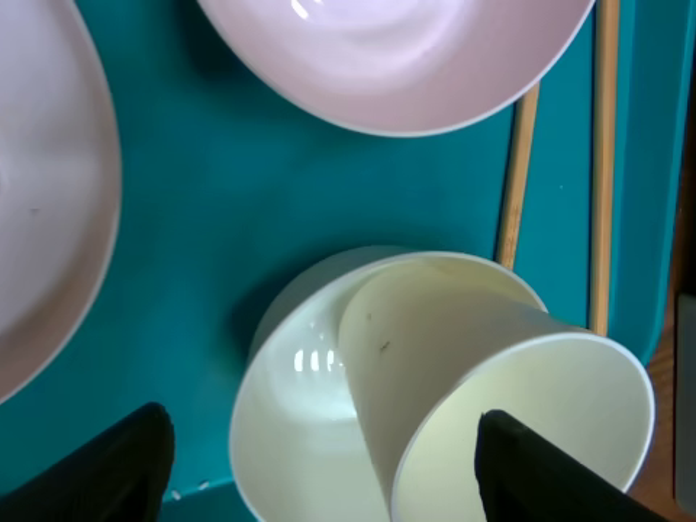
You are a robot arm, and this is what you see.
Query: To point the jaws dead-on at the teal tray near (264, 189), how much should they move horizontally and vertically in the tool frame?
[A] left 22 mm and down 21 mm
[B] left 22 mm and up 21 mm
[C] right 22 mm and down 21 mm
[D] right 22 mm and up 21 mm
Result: B
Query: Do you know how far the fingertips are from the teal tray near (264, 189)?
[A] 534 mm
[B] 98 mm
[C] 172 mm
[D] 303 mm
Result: B
